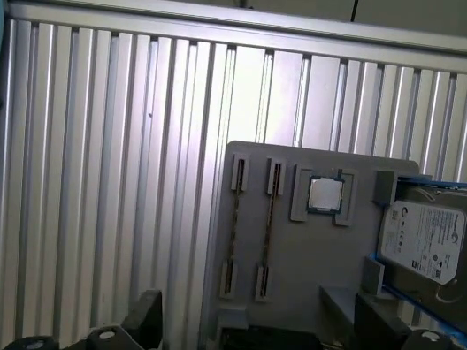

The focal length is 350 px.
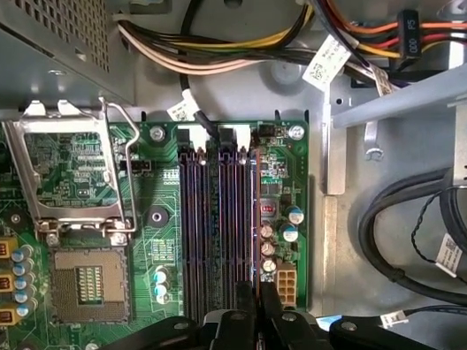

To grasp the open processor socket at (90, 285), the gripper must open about 4.1cm.
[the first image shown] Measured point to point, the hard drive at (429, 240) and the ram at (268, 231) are 14.5cm apart.
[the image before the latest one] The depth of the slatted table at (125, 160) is 36.1cm.
